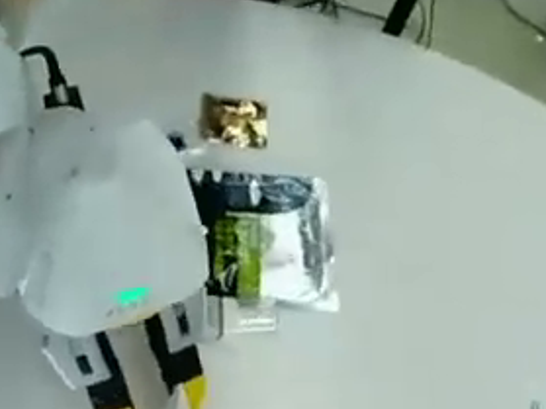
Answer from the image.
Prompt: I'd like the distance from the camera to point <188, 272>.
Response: 13.3 centimeters

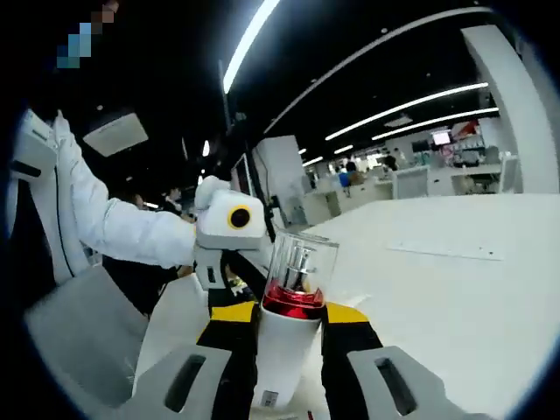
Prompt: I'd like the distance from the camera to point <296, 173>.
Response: 483.1 centimeters

